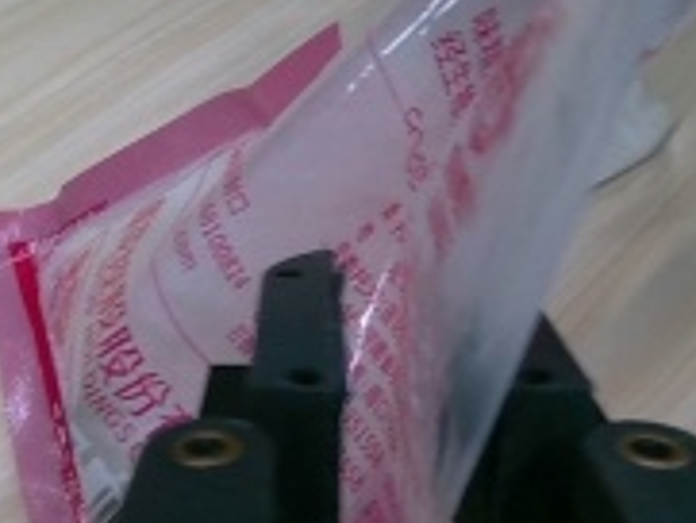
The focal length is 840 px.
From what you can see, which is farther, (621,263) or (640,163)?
(640,163)

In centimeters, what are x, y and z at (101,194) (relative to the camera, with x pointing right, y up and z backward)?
(-6.1, 1.6, -20.7)

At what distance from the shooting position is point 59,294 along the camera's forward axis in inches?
7.45

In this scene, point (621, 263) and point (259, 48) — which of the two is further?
point (259, 48)

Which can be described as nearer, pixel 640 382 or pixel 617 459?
pixel 617 459

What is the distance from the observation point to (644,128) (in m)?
0.25

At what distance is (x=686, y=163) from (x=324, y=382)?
20.3cm

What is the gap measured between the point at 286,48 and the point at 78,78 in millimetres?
62

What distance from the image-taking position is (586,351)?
0.683ft

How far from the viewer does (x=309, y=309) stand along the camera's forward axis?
9.1cm

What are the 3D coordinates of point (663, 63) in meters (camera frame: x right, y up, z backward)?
(0.101, 0.063, -0.276)

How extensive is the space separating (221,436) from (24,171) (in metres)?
0.17

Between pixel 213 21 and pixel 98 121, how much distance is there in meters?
0.05

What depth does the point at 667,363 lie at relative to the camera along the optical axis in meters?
0.21

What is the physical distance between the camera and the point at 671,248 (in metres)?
0.23

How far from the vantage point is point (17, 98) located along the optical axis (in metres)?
0.23

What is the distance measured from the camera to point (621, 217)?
235 millimetres

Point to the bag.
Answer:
(151, 286)
